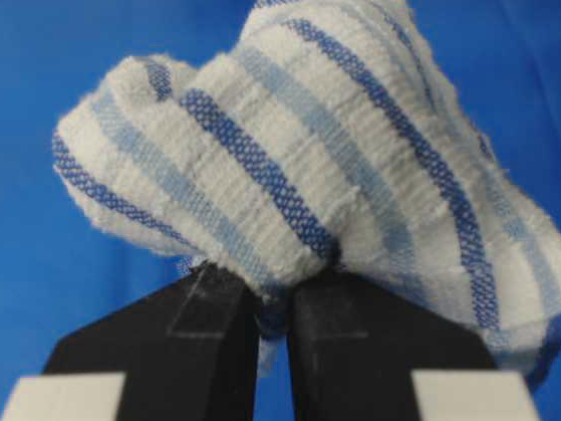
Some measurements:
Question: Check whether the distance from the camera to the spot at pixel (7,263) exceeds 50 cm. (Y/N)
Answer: N

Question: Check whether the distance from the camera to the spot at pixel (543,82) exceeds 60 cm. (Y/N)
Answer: N

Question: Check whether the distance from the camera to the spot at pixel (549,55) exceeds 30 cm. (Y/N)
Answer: Y

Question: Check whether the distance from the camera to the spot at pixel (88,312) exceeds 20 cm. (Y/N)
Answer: Y

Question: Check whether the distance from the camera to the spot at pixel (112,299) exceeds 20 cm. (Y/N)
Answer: Y

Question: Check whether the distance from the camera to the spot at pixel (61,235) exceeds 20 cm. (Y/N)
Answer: Y

